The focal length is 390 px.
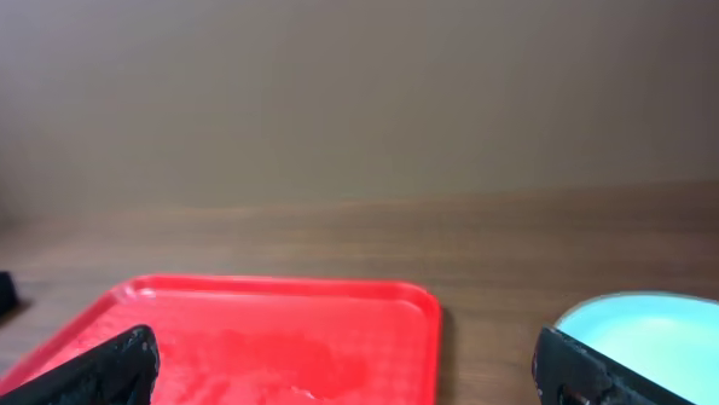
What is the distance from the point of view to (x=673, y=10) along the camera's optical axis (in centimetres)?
45.6

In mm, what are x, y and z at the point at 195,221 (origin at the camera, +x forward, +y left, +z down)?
(674, 287, 34)

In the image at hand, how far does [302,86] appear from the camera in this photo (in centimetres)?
58.8

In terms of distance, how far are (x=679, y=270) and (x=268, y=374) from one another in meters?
0.397

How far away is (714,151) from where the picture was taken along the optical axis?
50.8 cm

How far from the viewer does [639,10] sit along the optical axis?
1.514 ft

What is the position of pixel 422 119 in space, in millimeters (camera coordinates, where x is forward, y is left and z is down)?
(571, -91, -121)

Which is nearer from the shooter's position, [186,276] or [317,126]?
[186,276]

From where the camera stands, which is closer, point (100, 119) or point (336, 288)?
point (336, 288)

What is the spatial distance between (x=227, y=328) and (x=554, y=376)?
373mm

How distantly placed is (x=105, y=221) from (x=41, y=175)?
0.201m

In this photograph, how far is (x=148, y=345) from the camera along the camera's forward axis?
8.9 cm

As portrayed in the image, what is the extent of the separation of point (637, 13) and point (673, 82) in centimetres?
9.7

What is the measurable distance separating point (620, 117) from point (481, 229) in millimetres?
232

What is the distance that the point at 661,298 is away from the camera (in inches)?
12.26

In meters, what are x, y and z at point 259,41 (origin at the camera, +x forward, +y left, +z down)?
(0.573, 0.149, -0.238)

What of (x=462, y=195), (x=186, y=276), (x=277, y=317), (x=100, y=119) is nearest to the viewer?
(x=277, y=317)

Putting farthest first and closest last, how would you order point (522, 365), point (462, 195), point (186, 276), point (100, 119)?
point (100, 119) → point (462, 195) → point (186, 276) → point (522, 365)

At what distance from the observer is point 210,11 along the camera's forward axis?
1.869 feet

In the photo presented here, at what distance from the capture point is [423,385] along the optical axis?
0.992 ft

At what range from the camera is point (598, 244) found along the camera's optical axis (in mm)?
440

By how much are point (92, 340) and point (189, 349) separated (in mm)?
130

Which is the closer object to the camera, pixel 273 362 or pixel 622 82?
pixel 273 362
